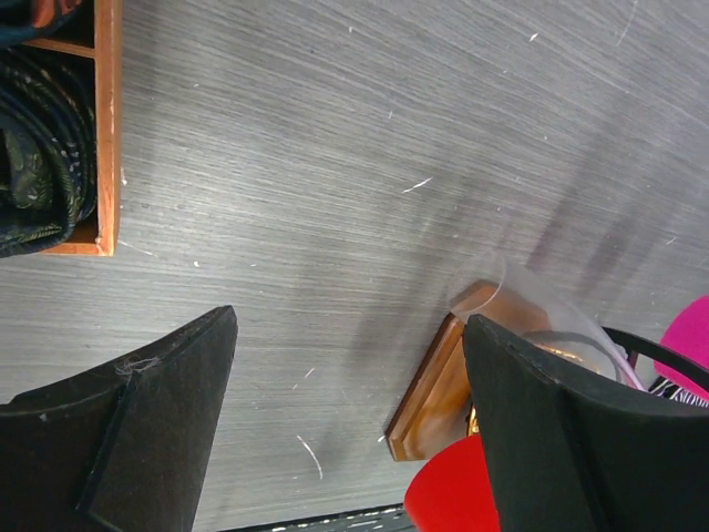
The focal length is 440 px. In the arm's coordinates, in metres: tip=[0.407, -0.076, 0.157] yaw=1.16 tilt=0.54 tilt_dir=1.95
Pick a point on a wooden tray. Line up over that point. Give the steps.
Wooden tray: at (92, 36)
Where the gripper would land: (259, 187)
Offset right in the picture ≈ -0.067 m
Offset up in the picture ≈ 0.084 m
Picture right, in the arm's axes = (cos(yaw), sin(yaw)) = (cos(1.16), sin(1.16)) = (0.399, 0.917)
Picture up, in the arm's axes = (-sin(yaw), cos(yaw)) = (-0.917, 0.399)
Move = offset right * picture right + offset up * picture up = -0.067 * (0.399, 0.917) + 0.084 * (-0.917, 0.399) = (-0.104, -0.028) m
Target = tip + move = (0.407, -0.076) + (-0.104, -0.028) = (0.303, -0.104) m
Length of the move = sqrt((-0.104)^2 + (-0.028)^2) = 0.108 m
Lined up before moving (within 0.02 m)? 0.108 >= 0.02, so no
